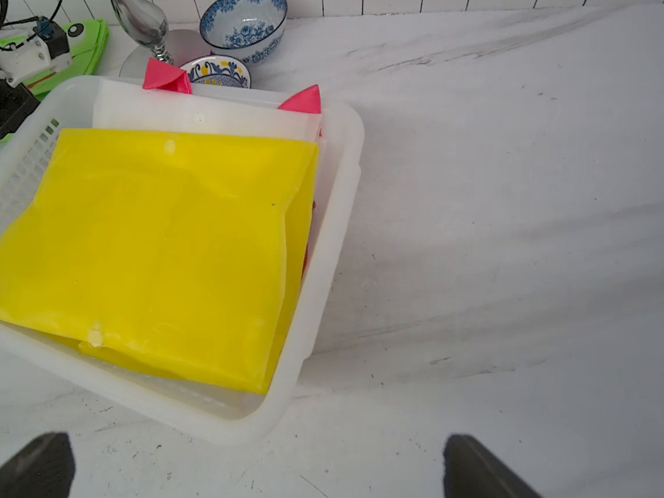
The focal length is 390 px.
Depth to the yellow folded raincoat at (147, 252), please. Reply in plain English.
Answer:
The depth of the yellow folded raincoat at (147, 252) is 29 cm.
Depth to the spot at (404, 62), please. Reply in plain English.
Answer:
The depth of the spot at (404, 62) is 51 cm.
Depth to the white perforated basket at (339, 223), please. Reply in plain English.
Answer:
The depth of the white perforated basket at (339, 223) is 29 cm.
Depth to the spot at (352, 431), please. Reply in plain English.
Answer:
The depth of the spot at (352, 431) is 32 cm.
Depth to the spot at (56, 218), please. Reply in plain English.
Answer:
The depth of the spot at (56, 218) is 30 cm.
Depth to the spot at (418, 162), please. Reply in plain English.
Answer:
The depth of the spot at (418, 162) is 44 cm.
